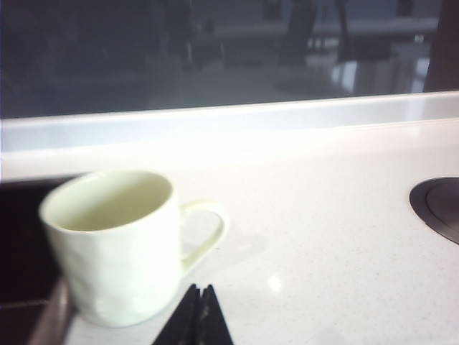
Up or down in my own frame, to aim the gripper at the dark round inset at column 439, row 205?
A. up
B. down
B
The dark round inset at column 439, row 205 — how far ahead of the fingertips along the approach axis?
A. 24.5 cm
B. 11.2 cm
A
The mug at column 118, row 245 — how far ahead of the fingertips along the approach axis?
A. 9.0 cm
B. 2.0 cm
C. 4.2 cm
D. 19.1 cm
A
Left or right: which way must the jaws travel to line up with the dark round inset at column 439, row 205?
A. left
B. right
B
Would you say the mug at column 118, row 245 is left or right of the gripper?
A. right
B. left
B
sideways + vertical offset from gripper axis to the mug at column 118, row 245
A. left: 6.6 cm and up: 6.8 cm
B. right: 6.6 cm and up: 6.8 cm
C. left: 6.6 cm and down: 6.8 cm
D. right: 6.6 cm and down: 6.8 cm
C
